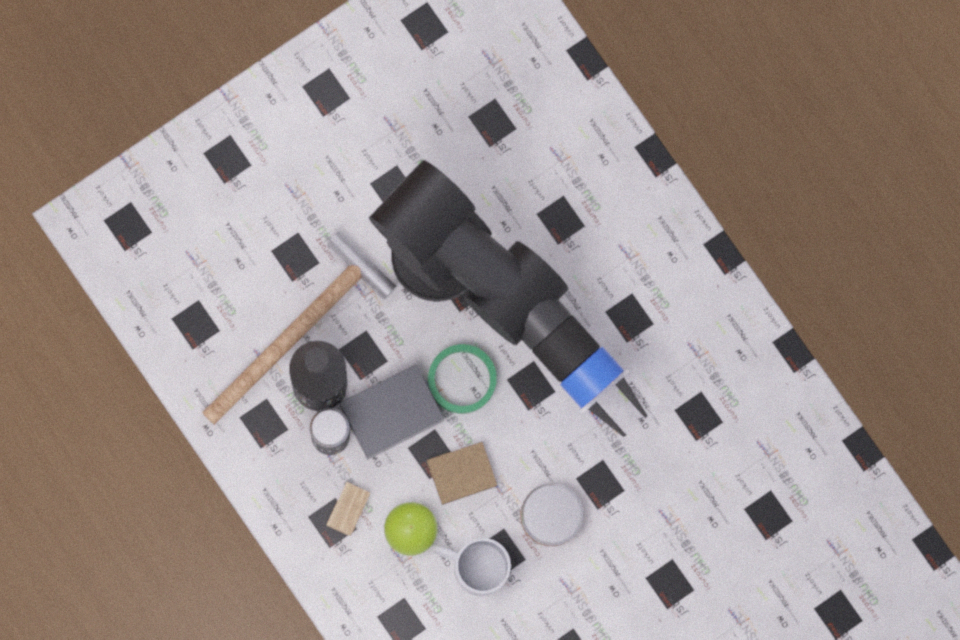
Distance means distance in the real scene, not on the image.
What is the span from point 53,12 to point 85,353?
57.2 cm

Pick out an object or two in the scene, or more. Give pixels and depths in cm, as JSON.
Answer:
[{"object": "box", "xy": [462, 473], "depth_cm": 473.0}, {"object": "can", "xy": [551, 514], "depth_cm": 471.6}]

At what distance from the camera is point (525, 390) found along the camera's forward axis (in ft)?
15.654

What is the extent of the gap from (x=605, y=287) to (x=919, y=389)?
110.3 centimetres

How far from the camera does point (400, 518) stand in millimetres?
4680

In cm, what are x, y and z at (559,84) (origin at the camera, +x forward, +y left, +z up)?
(482.5, -11.0, 32.7)

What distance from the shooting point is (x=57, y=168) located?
573.5 cm

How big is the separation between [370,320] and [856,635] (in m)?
0.792

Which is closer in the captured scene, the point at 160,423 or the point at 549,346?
the point at 549,346

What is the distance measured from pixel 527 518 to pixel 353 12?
74.5cm

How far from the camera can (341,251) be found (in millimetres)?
4762

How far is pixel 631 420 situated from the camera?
4771 millimetres

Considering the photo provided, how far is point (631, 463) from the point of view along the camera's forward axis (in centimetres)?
476.3

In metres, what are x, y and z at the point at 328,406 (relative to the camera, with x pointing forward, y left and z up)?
(4.710, 0.205, -0.117)

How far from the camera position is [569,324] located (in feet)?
15.226

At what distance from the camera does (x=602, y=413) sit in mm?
4663

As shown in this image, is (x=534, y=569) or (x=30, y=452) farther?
(x=30, y=452)
